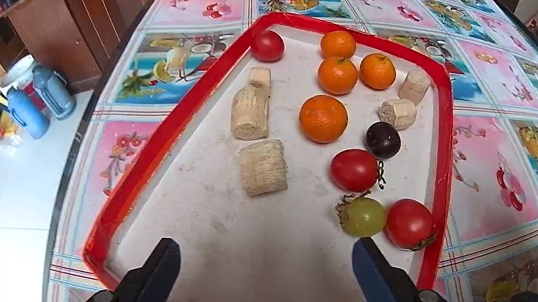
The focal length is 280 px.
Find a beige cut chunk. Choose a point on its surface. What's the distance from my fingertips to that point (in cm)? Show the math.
Where the fingertips would meet: pixel (265, 239), depth ≈ 13.1 cm
Beige cut chunk: pixel (262, 166), depth ≈ 16.5 cm
Forward = object depth - fingertip depth = 16.5 - 13.1 = 3.4 cm
Right of the fingertips ≈ -0.2 cm
Down from the fingertips ≈ -3.6 cm
Straight-line distance = √(forward² + right² + down²) = √(3.4² + (-0.2)² + (-3.6)²) = 5.0 cm
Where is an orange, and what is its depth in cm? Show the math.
Position in the image: (322, 113)
Opposite edges: (301, 108), (344, 129)
Size in pixels = √((344 - 301)² + (129 - 108)²) = 48 px
Real size ≈ 3.5 cm
Distance from the camera = focal length · real size / size in pixels = 280 · 3.5 / 48 = 20.4 cm
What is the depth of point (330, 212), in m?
0.18
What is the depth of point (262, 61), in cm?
26.3
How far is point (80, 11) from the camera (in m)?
0.97
